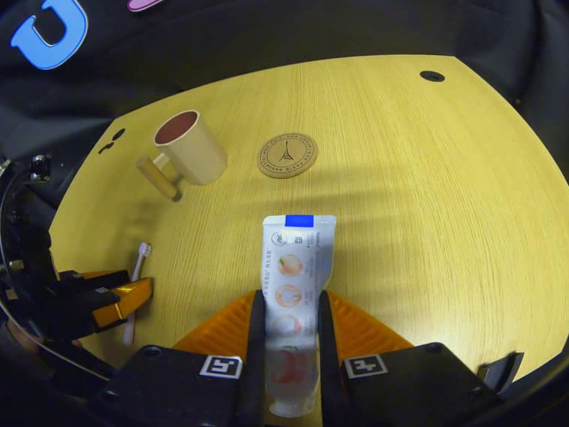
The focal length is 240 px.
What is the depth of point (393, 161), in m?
0.291
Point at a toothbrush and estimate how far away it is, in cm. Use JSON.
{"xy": [146, 247], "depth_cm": 30.0}
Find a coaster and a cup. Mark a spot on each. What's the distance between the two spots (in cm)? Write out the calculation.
Coaster: pixel (289, 152), depth ≈ 34.6 cm
Cup: pixel (186, 142), depth ≈ 28.9 cm
Gap across the image ≈ 13.6 cm
Depth gap = 34.6 - 28.9 = 5.7 cm
Straight-line distance = sqrt(gap across the image^2 + depth gap^2) = sqrt(13.6^2 + 5.7^2) = 14.7 cm
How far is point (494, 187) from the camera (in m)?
0.224
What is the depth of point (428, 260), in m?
0.208
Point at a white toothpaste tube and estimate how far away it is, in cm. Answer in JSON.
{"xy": [299, 234], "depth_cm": 13.4}
